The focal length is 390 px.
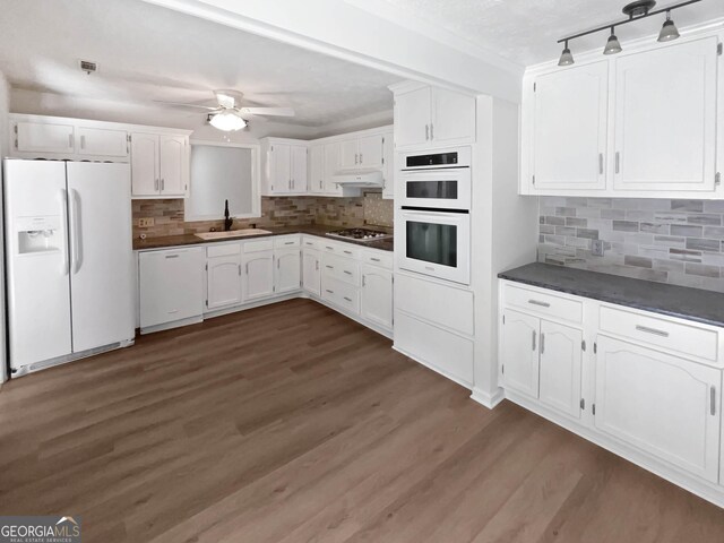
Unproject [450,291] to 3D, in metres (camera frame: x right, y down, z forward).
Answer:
(0.71, 0.16, 3.11)

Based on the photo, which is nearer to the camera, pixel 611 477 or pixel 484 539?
pixel 484 539

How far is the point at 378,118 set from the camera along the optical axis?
4.86 metres

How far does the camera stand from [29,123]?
3662mm

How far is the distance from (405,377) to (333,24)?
258cm

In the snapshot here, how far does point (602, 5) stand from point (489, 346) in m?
2.10

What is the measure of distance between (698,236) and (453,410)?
1.92 m

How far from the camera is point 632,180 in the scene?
2.38m

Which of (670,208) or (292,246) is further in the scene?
(292,246)

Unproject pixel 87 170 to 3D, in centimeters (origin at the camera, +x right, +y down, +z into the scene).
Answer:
(-241, -89, 343)

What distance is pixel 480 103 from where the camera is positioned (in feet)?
8.88

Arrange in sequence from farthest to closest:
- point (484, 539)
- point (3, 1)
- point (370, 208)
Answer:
point (370, 208), point (3, 1), point (484, 539)

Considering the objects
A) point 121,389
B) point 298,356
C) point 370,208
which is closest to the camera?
point 121,389

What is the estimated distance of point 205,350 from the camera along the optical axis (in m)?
3.87

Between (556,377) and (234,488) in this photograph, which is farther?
(556,377)

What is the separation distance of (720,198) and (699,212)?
1.20 ft

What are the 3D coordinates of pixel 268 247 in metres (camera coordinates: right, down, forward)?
(-1.23, -0.32, 5.16)

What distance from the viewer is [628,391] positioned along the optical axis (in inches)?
87.7

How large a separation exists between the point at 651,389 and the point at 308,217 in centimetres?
505

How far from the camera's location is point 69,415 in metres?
2.73

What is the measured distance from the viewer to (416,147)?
321cm

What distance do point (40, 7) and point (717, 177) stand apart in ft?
12.5

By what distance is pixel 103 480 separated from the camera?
2.12m
